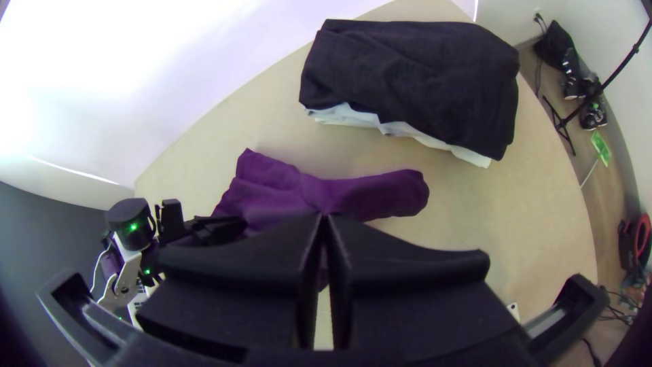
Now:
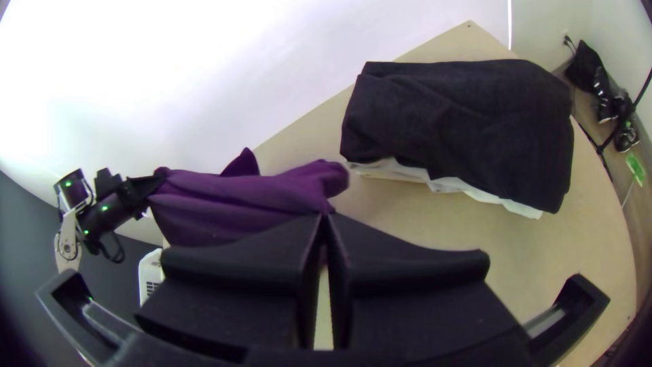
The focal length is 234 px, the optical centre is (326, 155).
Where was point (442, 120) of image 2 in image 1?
[390, 71]
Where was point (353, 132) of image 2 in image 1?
[310, 82]
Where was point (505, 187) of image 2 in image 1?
[450, 133]
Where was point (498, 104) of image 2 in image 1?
[444, 59]
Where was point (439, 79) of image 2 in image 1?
[391, 36]
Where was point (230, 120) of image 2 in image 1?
[195, 78]
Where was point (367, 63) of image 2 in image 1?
[326, 20]
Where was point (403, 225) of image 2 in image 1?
[358, 167]
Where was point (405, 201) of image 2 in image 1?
[359, 146]
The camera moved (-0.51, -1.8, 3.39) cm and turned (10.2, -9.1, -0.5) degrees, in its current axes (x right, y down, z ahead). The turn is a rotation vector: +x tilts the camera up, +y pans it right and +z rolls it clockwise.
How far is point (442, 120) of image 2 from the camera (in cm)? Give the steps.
Match in image 1: (390, 71)
Lens distortion: too large to triangulate
Depth by eye ≈ 23.9 cm
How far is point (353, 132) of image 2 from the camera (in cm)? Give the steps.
Match in image 1: (310, 82)
Lens distortion: small
Corrected for the turn = (310, 82) rotated by (-10.2, 9.1, 0.5) degrees = (348, 126)
Shift in y = 126 - 132 = -6 px, too small to triangulate
Depth by eye ≈ 33.6 cm
